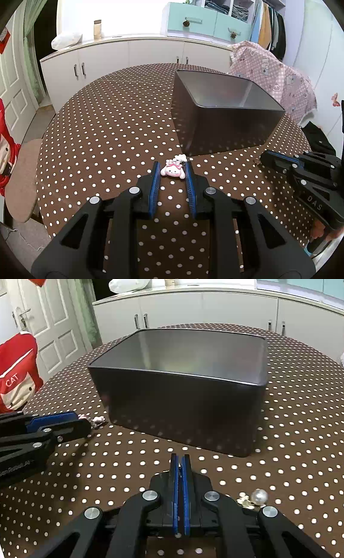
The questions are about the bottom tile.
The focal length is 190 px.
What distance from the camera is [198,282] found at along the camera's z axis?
3.521ft

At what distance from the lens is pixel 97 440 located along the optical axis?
170 mm

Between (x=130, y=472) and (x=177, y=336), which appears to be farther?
(x=177, y=336)

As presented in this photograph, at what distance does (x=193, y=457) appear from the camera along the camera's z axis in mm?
144

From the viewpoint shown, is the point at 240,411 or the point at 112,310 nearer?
the point at 240,411

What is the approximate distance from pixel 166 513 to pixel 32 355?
3.318ft

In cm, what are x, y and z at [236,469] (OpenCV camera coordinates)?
(4.8, 3.8, 13.1)

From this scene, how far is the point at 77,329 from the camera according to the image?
1.815 m

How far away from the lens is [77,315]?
1.759 m

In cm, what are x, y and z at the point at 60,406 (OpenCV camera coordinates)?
(-15.4, -1.6, 22.4)

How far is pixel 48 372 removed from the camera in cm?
153.0

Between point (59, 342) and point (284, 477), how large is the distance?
7.023 feet

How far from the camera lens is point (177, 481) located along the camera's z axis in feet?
0.305

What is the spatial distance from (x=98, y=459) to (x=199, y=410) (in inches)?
3.88

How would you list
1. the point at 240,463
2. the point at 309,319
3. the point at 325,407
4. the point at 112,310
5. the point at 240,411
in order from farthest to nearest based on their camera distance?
1. the point at 112,310
2. the point at 309,319
3. the point at 325,407
4. the point at 240,463
5. the point at 240,411

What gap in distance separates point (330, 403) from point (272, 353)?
0.141m

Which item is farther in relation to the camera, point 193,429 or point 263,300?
point 263,300

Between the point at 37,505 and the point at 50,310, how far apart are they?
2.035 meters

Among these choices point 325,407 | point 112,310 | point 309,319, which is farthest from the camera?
point 112,310

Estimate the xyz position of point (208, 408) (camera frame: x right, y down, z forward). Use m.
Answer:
(0.023, -0.006, 0.118)

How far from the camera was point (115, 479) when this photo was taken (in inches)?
5.38

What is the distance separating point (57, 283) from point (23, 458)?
2.215 m

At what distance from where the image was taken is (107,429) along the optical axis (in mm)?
179
